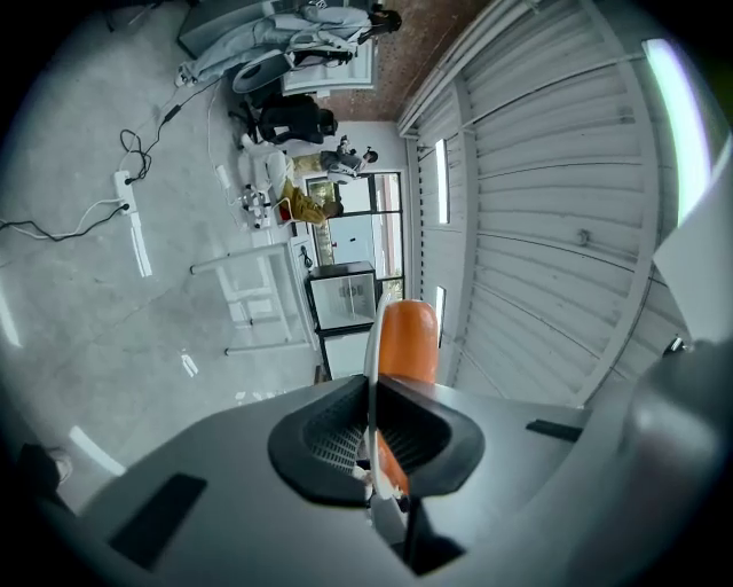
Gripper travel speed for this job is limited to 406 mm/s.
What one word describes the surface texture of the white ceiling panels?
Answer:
Ridged
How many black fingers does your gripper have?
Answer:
Two fingers
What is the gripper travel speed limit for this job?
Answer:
406 mm/s
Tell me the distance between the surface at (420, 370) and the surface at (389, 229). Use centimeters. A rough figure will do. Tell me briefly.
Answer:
Estimated: 426 cm.
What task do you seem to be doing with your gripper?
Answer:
Gripping an orange object
